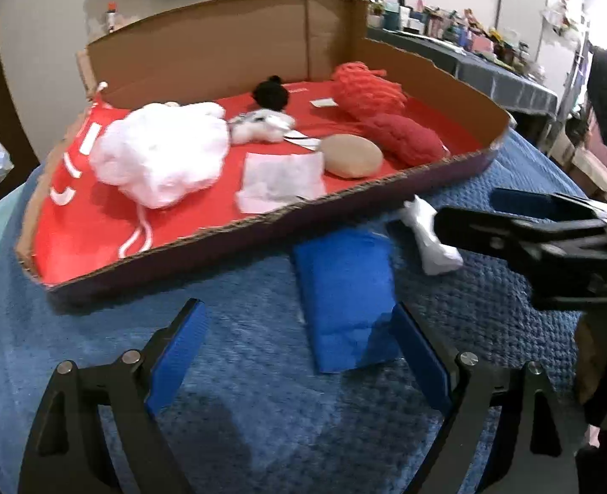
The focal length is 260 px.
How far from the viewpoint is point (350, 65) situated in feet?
0.71

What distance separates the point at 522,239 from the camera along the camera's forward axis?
0.238 ft

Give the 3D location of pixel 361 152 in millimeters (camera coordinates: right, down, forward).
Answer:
(46, -74, 194)

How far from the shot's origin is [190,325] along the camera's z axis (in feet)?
0.30

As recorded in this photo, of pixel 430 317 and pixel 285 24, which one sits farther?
pixel 285 24

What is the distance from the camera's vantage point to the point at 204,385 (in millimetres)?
107

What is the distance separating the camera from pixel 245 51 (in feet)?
0.83

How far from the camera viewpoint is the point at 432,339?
0.262 feet

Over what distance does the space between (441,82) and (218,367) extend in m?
0.30

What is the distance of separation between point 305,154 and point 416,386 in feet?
0.56

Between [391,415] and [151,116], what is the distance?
212mm

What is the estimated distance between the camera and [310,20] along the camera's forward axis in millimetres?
245

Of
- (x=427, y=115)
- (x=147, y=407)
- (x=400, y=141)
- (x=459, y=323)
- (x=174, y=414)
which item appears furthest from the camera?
(x=427, y=115)

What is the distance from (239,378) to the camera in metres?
0.11

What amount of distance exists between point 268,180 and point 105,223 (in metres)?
0.12

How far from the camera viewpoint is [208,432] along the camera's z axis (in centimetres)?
9.3

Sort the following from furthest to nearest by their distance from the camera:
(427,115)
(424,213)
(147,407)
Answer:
1. (427,115)
2. (424,213)
3. (147,407)

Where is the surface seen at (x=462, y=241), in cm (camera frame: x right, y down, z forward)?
(7.1, -0.2, 10.1)

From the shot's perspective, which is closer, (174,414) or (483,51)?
(174,414)

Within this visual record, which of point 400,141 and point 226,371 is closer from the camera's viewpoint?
point 226,371

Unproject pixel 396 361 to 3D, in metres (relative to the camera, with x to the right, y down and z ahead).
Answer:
(0.046, 0.057, 0.115)

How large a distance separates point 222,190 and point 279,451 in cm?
16.4

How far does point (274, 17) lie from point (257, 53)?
0.06 m
